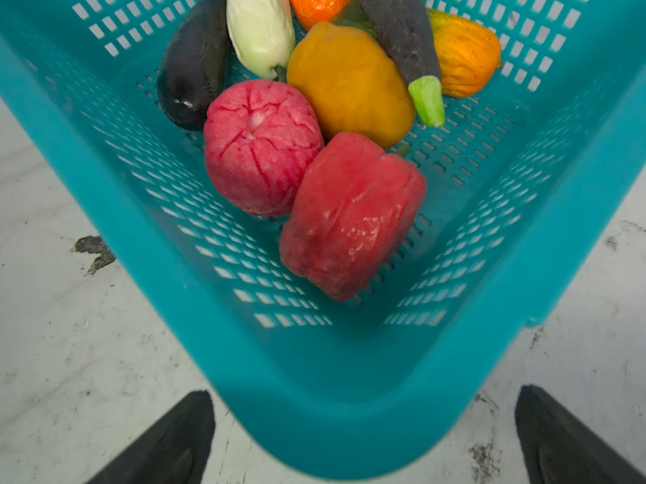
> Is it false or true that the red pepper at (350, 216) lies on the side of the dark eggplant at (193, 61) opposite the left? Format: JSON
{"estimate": "true"}
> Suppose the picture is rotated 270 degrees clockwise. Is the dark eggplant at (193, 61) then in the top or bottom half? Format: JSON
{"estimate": "bottom"}
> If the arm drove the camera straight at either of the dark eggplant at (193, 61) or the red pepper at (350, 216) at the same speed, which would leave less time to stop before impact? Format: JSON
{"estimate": "the red pepper"}
